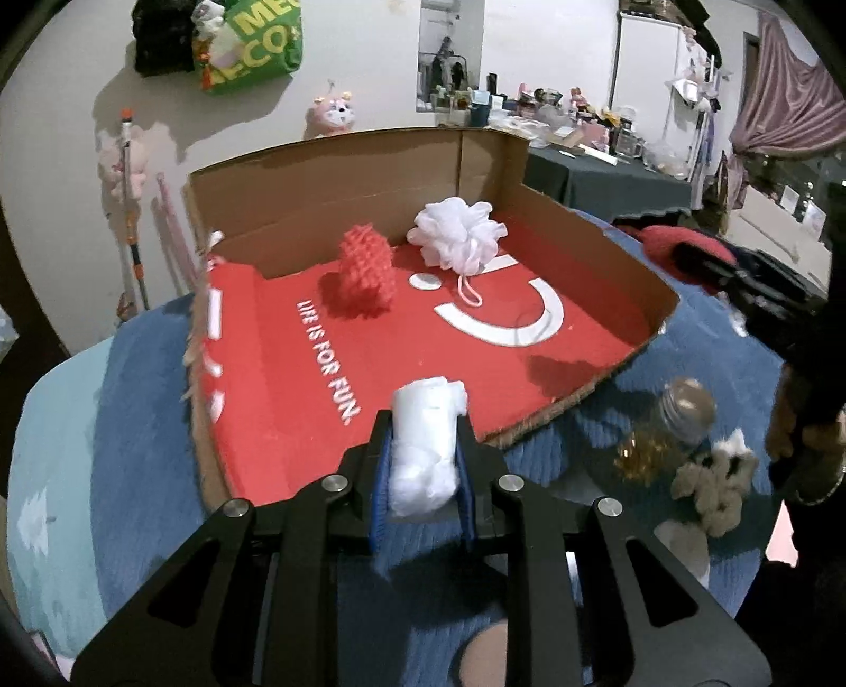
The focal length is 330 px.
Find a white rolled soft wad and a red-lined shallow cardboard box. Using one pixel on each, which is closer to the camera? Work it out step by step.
White rolled soft wad: at (426, 449), depth ~ 9.3 cm
Red-lined shallow cardboard box: at (328, 174), depth ~ 27.6 cm
Compare the depths: 9.3 < 27.6
Closer to the camera: white rolled soft wad
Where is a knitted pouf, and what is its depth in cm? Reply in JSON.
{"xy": [366, 267], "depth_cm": 25.6}
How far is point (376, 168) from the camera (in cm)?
29.4
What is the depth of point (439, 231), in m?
0.301
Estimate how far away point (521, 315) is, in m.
0.289
